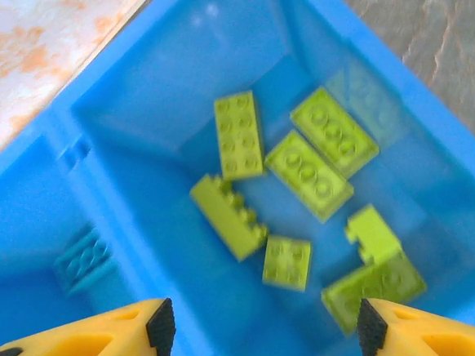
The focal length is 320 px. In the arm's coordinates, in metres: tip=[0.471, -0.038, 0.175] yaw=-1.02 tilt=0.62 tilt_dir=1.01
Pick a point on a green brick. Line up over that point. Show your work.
Green brick: pixel (321, 188)
Going straight down, the gripper lands at: (326, 257)
Error right in the image ≈ -0.001 m
Error up in the image ≈ 0.051 m
Image right, in the arm's axes = (cos(yaw), sin(yaw)) = (cos(-1.02), sin(-1.02)) = (0.523, -0.852)
Image up, in the arm's axes = (-sin(yaw), cos(yaw)) = (0.852, 0.523)
Move = error right · image right + error up · image up = -0.001 · (0.523, -0.852) + 0.051 · (0.852, 0.523) = (0.043, 0.028) m
New position = tip + move = (0.471, -0.038) + (0.043, 0.028) = (0.514, -0.010) m
Length of the move = √(0.043² + 0.028²) = 0.051 m
Lined up before moving (within 0.02 m)? 0.051 ≥ 0.02, so no
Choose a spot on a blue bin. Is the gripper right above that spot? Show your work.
Blue bin: pixel (104, 169)
Going straight down, the gripper lands at: (326, 257)
Error right in the image ≈ -0.103 m
Error up in the image ≈ 0.055 m
Image right, in the arm's axes = (cos(yaw), sin(yaw)) = (cos(-1.02), sin(-1.02)) = (0.523, -0.852)
Image up, in the arm's axes = (-sin(yaw), cos(yaw)) = (0.852, 0.523)
Move = error right · image right + error up · image up = -0.103 · (0.523, -0.852) + 0.055 · (0.852, 0.523) = (-0.007, 0.117) m
New position = tip + move = (0.471, -0.038) + (-0.007, 0.117) = (0.464, 0.079) m
Length of the move = √((-0.007)² + 0.117²) = 0.117 m
Lined up (within 0.02 m)? 0.117 ≥ 0.02, so no
